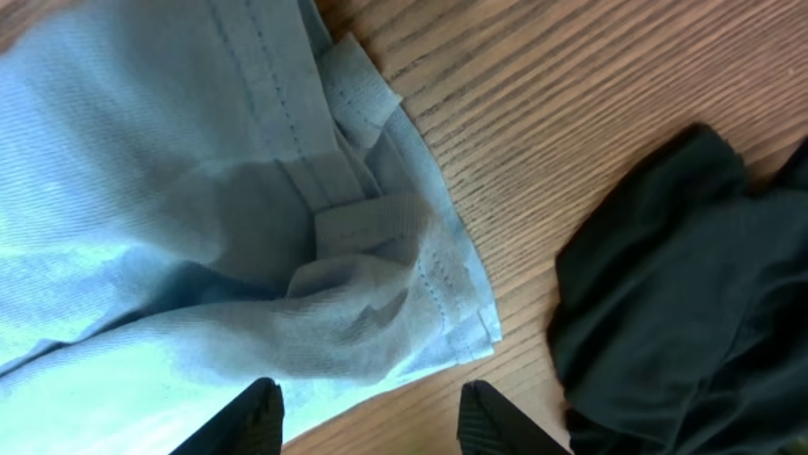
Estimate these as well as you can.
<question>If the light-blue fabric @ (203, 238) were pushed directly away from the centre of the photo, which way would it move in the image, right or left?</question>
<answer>Left</answer>
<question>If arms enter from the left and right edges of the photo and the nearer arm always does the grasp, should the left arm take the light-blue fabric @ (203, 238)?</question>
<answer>Yes</answer>
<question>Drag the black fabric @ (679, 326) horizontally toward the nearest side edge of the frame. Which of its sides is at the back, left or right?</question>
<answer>Left</answer>
